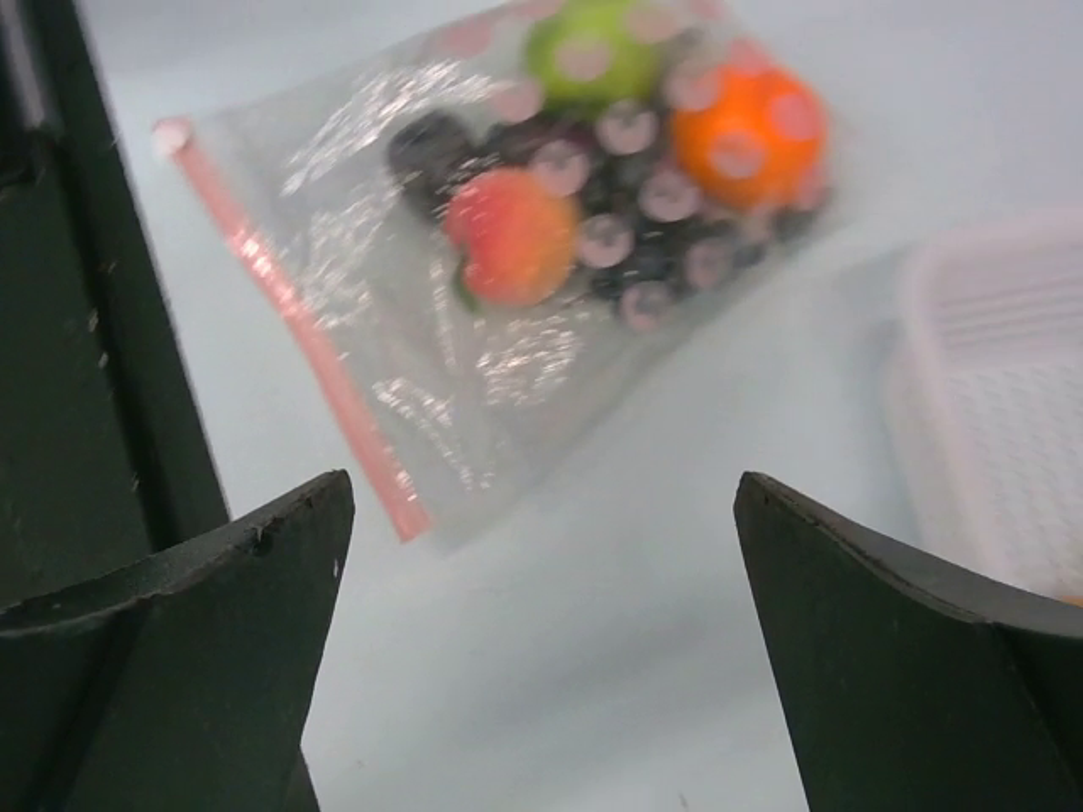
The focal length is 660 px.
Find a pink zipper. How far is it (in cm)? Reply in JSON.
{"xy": [393, 486], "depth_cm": 36.1}
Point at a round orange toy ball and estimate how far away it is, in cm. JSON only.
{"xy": [747, 122], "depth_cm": 33.3}
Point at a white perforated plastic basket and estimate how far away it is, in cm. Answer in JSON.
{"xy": [984, 388], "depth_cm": 37.6}
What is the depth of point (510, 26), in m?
0.447
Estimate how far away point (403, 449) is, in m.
0.368
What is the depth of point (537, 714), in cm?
33.0
